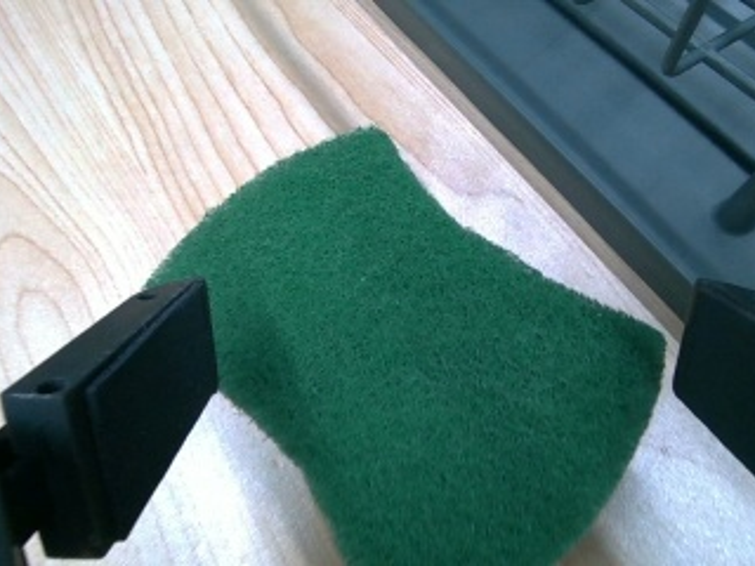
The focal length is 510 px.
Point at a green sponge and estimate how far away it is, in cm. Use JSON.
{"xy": [423, 399], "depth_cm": 10.3}
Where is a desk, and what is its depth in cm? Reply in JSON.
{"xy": [46, 152], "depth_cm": 16.6}
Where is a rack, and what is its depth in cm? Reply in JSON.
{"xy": [633, 130], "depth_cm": 13.1}
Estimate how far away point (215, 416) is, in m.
0.12
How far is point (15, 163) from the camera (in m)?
0.17
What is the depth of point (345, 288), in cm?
11.9
